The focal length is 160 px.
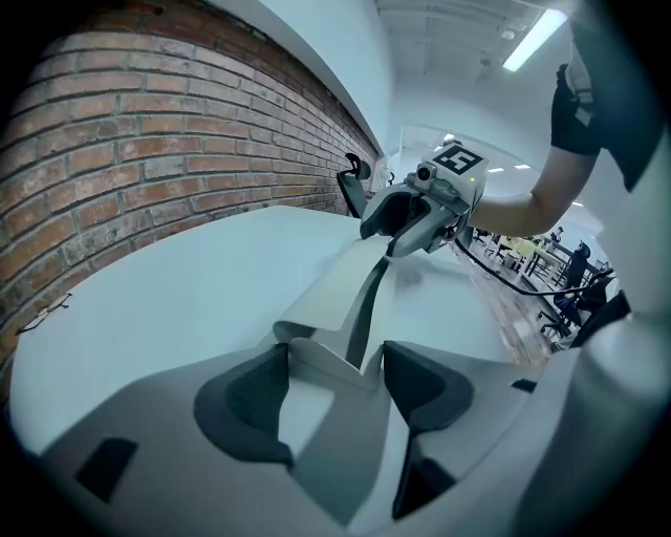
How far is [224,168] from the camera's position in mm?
402

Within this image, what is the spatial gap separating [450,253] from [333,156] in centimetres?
107.4

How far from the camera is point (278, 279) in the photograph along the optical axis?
0.630ft

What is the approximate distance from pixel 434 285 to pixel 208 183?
0.633 meters

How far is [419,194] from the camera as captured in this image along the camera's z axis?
0.176 metres

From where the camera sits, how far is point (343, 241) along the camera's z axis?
12.85 inches

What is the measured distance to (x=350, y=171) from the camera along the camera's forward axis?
0.930 m

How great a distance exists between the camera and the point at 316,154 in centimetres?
81.7

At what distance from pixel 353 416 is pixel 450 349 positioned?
0.109 m

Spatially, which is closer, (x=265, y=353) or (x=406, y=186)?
(x=265, y=353)

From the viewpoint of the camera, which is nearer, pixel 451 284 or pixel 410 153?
pixel 451 284

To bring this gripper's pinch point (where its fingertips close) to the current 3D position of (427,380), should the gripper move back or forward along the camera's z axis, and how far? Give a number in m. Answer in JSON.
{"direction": "back", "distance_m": 0.059}

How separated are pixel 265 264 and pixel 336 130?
1214 millimetres

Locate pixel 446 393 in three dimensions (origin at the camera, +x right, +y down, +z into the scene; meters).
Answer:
(0.035, 0.039, 0.037)

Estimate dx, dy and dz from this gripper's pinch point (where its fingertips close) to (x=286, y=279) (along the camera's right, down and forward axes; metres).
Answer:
(-0.068, -0.043, 0.084)

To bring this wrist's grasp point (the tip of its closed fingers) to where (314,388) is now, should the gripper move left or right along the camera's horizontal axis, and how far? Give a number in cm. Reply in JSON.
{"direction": "left", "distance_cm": 2.2}

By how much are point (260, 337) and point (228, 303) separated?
0.194 ft

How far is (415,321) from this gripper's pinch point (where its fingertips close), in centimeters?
8.7

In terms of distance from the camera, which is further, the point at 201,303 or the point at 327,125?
the point at 327,125

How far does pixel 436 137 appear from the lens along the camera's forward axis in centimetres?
278.4

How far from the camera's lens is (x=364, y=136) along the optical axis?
4.626 feet

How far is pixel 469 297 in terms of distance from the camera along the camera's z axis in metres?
0.197

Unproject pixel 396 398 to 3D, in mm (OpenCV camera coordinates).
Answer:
(34, 69, 70)

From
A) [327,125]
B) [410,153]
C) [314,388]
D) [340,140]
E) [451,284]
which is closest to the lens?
[314,388]

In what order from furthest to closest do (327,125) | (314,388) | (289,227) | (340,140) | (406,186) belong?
(340,140) → (327,125) → (289,227) → (406,186) → (314,388)

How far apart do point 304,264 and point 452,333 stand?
20.5cm

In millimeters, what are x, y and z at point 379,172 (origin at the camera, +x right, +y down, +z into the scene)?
(690, -1547, 2198)
